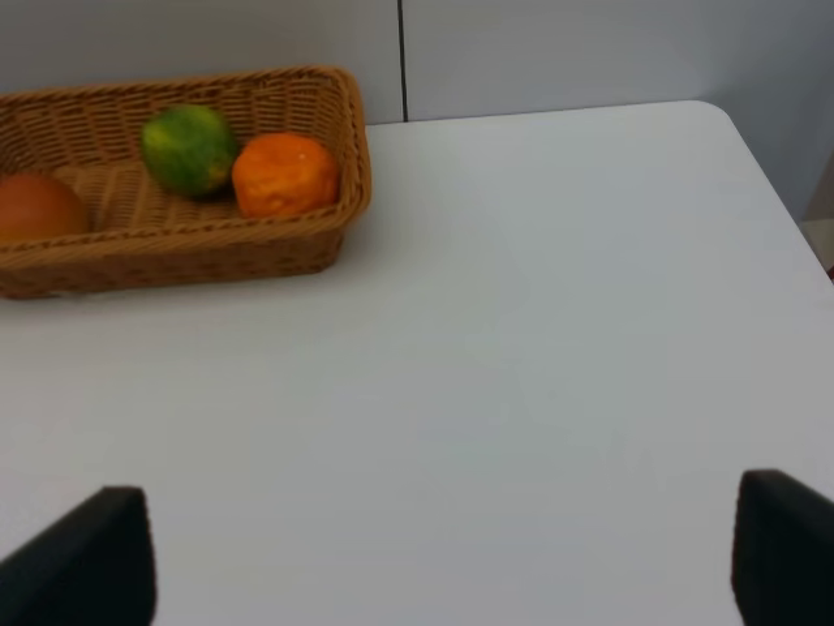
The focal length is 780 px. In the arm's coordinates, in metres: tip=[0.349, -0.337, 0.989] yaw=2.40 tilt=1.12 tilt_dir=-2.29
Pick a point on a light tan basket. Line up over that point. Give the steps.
Light tan basket: at (183, 256)
Spot straight below the gripper: below the picture
Gap right in the picture ≈ -0.165 m
Gap up in the picture ≈ 0.309 m
Picture right, in the arm's axes = (cos(yaw), sin(yaw)) = (cos(2.40), sin(2.40)) = (-0.737, 0.675)
Picture up, in the arm's axes = (-sin(yaw), cos(yaw)) = (-0.675, -0.737)
Move = gap right · picture right + gap up · picture up = -0.165 · (-0.737, 0.675) + 0.309 · (-0.675, -0.737) = (-0.087, -0.339) m
New position = tip + move = (0.349, -0.337) + (-0.087, -0.339) = (0.262, -0.676) m
Length of the move = √((-0.087)² + (-0.339)²) = 0.350 m
Already lined up (within 0.02 m)? 0.350 ≥ 0.02, so no
